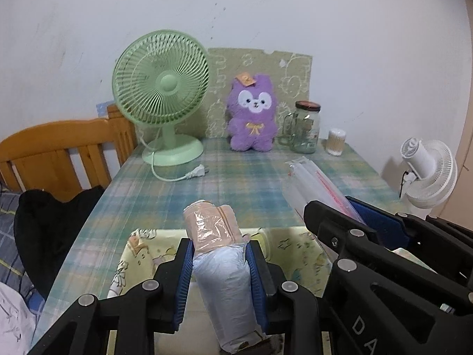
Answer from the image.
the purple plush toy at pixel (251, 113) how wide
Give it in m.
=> 0.136 m.
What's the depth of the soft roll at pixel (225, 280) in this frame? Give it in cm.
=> 10.3 cm.
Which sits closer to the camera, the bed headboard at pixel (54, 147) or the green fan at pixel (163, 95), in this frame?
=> The green fan.
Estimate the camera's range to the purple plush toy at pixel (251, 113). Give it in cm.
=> 53.5 cm.
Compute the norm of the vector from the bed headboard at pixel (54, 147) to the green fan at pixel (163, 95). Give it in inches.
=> 22.4 in.
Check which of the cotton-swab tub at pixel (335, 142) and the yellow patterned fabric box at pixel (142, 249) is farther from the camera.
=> The cotton-swab tub.
